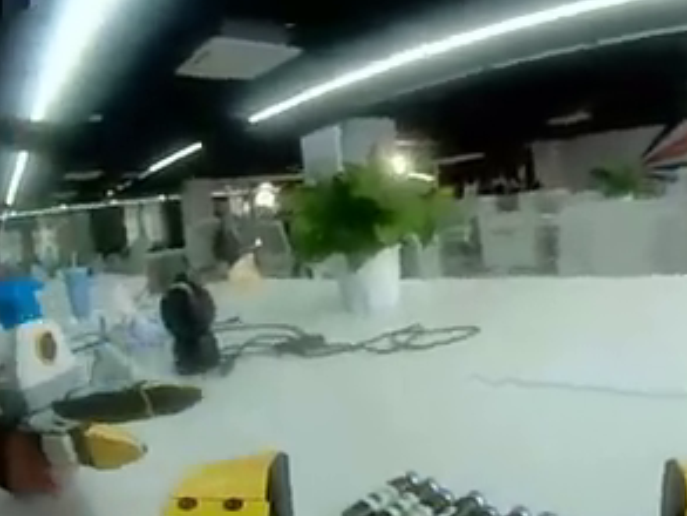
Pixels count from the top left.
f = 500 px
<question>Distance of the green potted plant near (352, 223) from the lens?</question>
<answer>Approximately 100.8cm</answer>
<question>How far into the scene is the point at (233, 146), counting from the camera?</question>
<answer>Approximately 580.3cm</answer>
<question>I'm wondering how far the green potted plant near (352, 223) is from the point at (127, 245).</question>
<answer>Approximately 572.0cm</answer>
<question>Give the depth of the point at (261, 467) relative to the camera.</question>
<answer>Approximately 10.4cm</answer>
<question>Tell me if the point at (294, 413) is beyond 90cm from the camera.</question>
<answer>No</answer>
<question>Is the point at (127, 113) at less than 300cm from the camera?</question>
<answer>No</answer>
